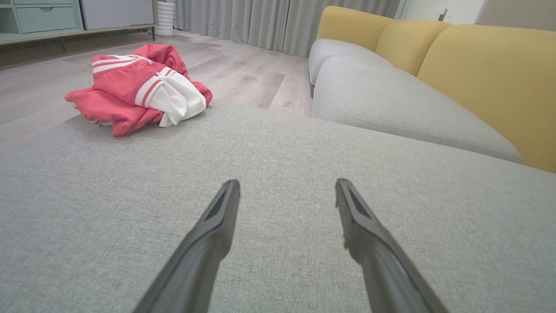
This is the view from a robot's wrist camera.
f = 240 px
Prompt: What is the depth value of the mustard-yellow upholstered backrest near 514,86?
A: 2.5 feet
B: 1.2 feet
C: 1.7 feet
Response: A

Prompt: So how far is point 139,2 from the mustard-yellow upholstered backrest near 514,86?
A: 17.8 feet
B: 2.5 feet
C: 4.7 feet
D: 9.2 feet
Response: D

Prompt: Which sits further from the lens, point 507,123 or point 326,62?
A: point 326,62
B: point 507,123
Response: A

